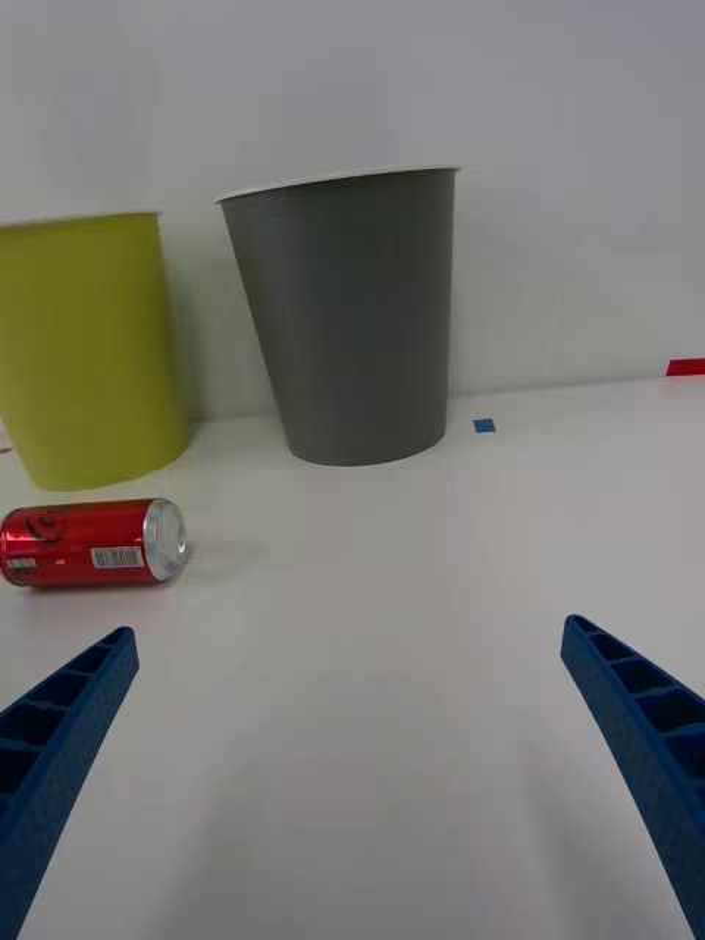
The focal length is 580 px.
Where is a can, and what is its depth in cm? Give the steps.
Location: (91, 545)
Edges: (91, 502), (95, 586)
Size in the image = sqrt((95 - 91)^2 + (586 - 502)^2) = 84 px
Physical size ≈ 5.2 cm
Distance = focal length * physical size / size in the image = 580 * 5.2 / 84 = 35.9 cm
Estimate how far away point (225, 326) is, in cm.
64.4
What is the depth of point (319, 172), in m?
0.57
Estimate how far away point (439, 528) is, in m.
0.39
